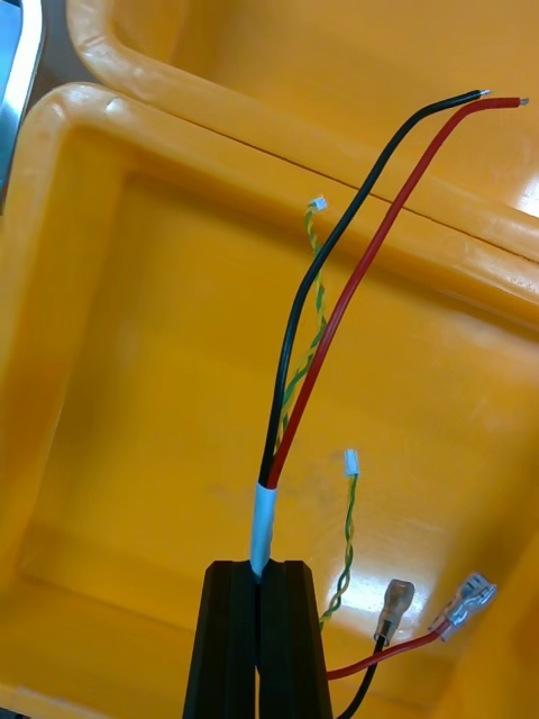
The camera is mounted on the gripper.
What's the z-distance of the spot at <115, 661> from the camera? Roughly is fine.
I'd estimate 26 cm.

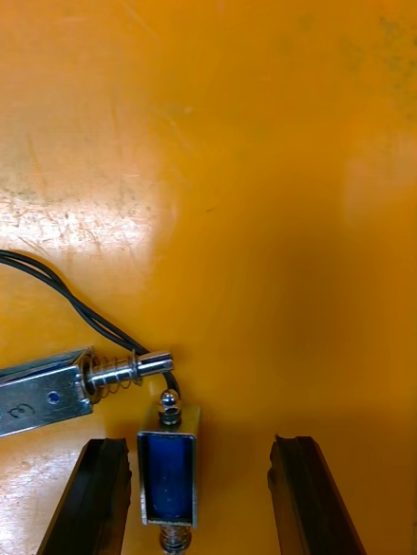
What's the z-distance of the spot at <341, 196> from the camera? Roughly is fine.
I'd estimate 11 cm.

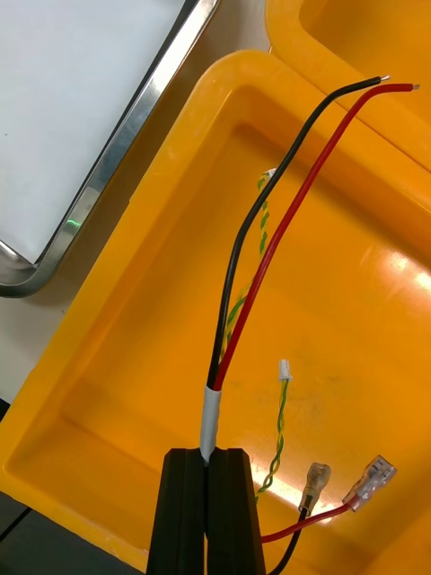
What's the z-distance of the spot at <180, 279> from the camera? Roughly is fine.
I'd estimate 26 cm.

